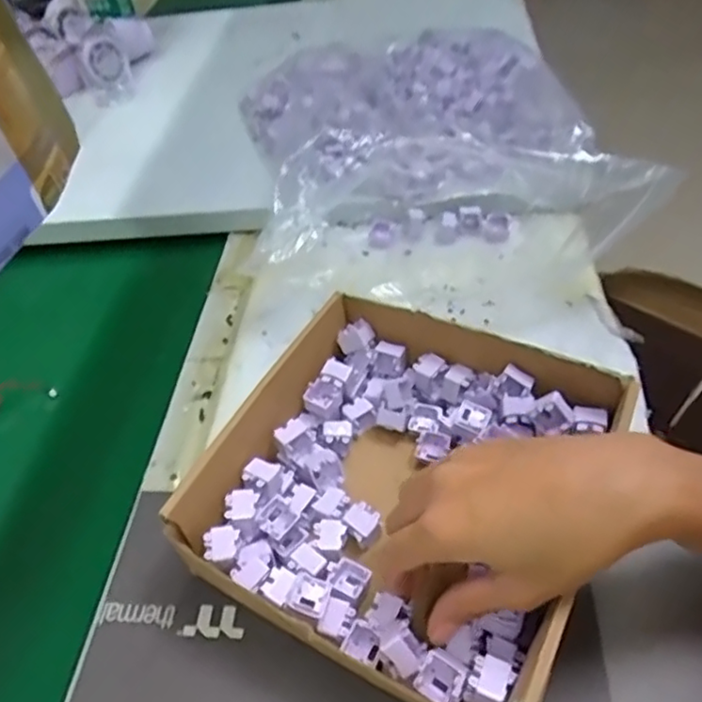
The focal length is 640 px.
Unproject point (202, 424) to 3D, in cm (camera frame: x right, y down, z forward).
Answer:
(-11.1, 5.5, 47.9)

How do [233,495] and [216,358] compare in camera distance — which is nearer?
[233,495]

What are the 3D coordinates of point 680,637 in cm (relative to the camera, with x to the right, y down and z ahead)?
(17.5, 15.2, 34.0)

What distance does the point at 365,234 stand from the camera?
1.985 ft

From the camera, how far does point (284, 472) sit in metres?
0.40

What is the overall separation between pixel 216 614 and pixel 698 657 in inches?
10.24

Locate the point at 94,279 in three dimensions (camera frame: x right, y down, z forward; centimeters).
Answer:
(-25.4, -7.1, 63.6)

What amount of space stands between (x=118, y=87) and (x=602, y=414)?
2.393 ft

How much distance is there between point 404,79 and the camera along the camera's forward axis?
0.67m

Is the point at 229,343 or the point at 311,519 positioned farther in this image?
the point at 229,343

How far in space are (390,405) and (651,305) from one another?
2.038ft

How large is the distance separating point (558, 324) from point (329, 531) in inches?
9.76

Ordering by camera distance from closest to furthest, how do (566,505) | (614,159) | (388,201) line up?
(566,505) → (614,159) → (388,201)

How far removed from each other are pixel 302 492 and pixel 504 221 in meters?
0.33

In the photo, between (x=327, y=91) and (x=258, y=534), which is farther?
(x=327, y=91)

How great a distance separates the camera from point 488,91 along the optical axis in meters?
0.70

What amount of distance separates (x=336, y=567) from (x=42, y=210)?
23.7 cm

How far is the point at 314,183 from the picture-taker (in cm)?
55.0

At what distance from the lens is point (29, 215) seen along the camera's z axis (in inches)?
10.15

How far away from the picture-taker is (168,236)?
25.42 inches

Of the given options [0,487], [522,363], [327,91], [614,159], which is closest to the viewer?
[522,363]

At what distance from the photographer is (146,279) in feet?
2.09

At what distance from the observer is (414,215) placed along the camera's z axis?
0.59 m
